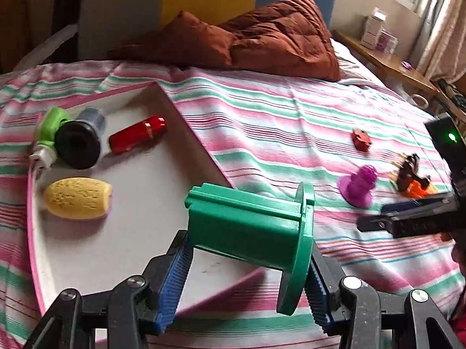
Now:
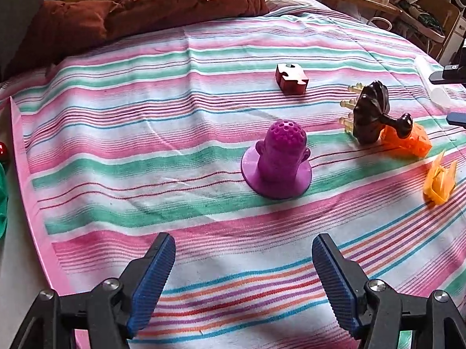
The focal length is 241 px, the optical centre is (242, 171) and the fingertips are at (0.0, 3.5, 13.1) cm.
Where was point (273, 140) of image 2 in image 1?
[362, 174]
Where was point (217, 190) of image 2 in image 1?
[327, 195]
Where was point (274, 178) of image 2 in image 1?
[357, 196]
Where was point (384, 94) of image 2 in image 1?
[417, 162]
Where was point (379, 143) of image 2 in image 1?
[408, 192]
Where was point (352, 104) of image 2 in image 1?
[399, 164]
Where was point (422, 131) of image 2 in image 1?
[435, 190]
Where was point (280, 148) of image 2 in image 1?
[366, 179]
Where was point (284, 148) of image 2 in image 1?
[367, 179]
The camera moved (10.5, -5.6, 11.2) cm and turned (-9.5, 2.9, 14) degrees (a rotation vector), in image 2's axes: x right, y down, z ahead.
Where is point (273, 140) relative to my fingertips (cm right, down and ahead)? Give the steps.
Same point in image 1: (362, 174)
Lens distortion: too large to triangulate
Estimated depth ≈ 15.8 cm
Right of the camera = (x − centre x) × depth ÷ focal length = (273 − 242) × 15.8 ÷ 241 = 2.0 cm
Down from the camera = (y − centre y) × depth ÷ focal length = (140 − 171) × 15.8 ÷ 241 = -2.0 cm
From the fingertips = (right, down, depth) − fingertips = (2.0, -2.0, 15.8) − (0.0, 3.5, 13.1) = (2.0, -5.5, 2.7) cm
Would closing now pinch that exact spot? no
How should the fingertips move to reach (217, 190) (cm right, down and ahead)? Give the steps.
Same point in image 1: (327, 195)
Lens distortion: too large to triangulate
Estimated depth ≈ 17.0 cm
Right of the camera = (x − centre x) × depth ÷ focal length = (217 − 242) × 17.0 ÷ 241 = -1.8 cm
Down from the camera = (y − centre y) × depth ÷ focal length = (190 − 171) × 17.0 ÷ 241 = 1.3 cm
From the fingertips = (right, down, depth) − fingertips = (-1.8, 1.3, 17.0) − (0.0, 3.5, 13.1) = (-1.8, -2.2, 3.9) cm
Would closing now pinch that exact spot? no
